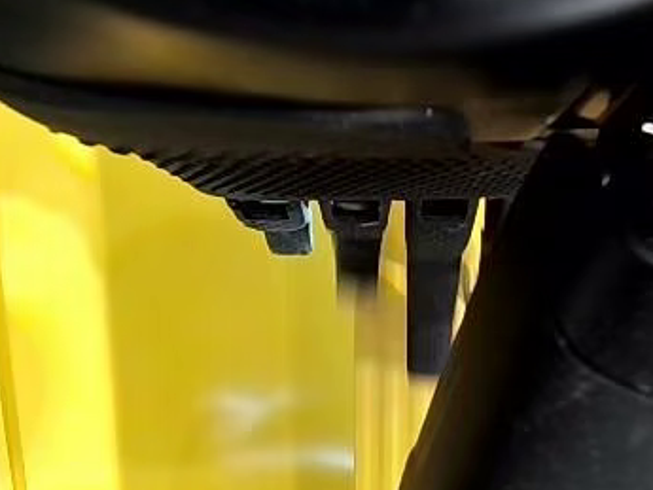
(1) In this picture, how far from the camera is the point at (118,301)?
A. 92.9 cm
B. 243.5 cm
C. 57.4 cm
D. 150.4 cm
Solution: C
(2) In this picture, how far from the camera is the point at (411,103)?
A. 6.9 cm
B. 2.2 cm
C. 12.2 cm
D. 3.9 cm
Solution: A
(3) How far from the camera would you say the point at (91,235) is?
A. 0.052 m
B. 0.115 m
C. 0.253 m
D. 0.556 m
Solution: D
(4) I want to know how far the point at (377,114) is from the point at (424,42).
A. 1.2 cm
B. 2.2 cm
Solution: A
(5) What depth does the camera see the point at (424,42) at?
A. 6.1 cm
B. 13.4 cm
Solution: A
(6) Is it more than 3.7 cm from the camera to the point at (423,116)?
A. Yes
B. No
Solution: A
